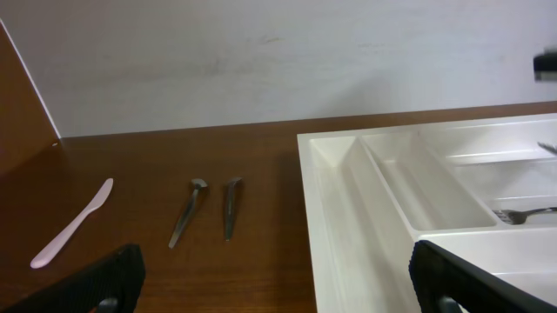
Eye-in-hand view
Tap the silver metal fork @ (511, 216) on its side nearest the long shiny metal handle @ (184, 218). Does it scoot right or left as the camera sees it?

right

Within the frame, could more equal-width items be lined up side by side to the left of the long shiny metal handle @ (184, 218) than to its right?

no

